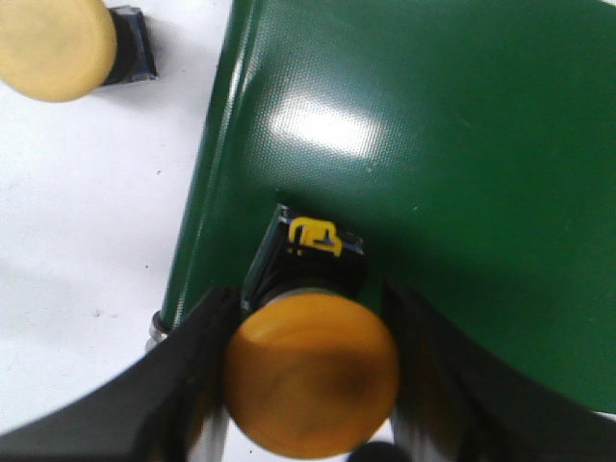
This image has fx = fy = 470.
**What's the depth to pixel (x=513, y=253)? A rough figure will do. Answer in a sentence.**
Pixel (x=513, y=253) appears at a camera distance of 180 mm.

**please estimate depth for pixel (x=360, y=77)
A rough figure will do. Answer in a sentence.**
The depth at pixel (x=360, y=77) is 158 mm.

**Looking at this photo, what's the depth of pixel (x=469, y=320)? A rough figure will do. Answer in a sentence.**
From where the picture was taken, pixel (x=469, y=320) is about 184 mm away.

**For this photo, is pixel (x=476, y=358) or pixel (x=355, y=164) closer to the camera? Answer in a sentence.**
Pixel (x=476, y=358) and pixel (x=355, y=164) differ in depth, and the closer of them is pixel (x=476, y=358).

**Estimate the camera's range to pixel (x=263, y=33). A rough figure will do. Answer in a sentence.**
Relative to the camera, pixel (x=263, y=33) sits at a depth of 151 mm.

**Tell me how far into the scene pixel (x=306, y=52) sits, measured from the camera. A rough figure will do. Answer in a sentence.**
The camera sees pixel (x=306, y=52) at a depth of 154 mm.

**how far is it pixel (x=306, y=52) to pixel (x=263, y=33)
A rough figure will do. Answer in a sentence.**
Measured in 3D, the distance from pixel (x=306, y=52) to pixel (x=263, y=33) is 15 mm.

